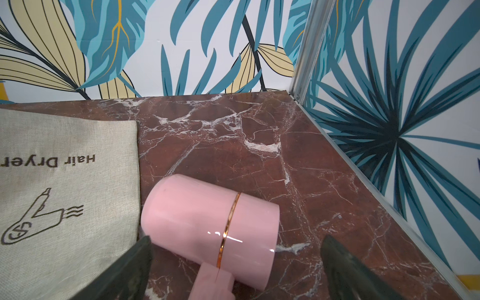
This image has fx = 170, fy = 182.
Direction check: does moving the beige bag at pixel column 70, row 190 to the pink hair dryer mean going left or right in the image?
right

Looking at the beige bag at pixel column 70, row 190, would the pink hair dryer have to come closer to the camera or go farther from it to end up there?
farther

